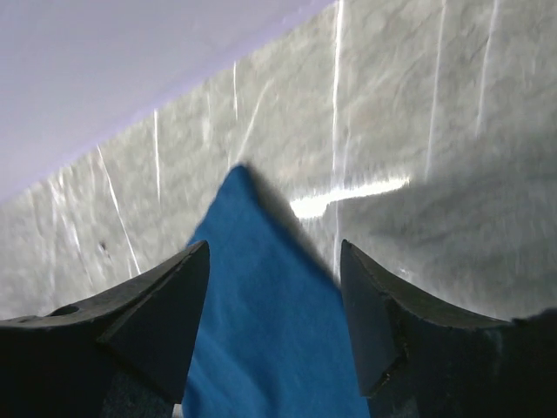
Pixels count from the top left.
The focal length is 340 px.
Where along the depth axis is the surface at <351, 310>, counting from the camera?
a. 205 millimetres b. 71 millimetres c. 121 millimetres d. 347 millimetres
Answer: c.
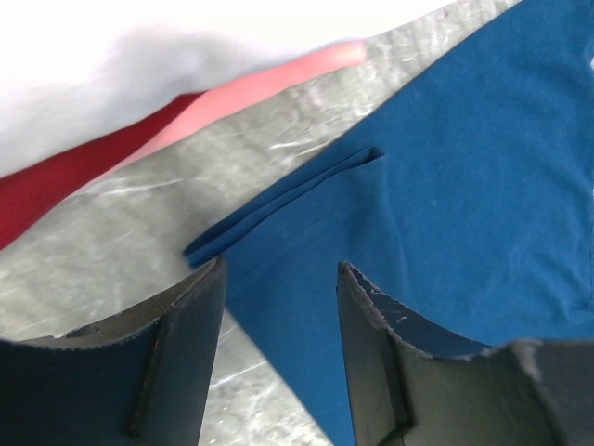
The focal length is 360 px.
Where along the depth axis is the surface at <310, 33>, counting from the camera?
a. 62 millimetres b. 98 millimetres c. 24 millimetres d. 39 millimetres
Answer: b.
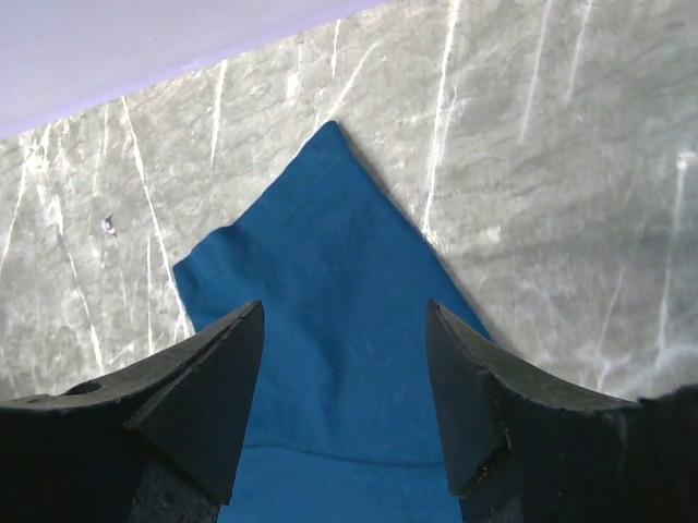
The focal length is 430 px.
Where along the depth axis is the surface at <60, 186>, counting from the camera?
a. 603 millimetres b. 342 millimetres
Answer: b.
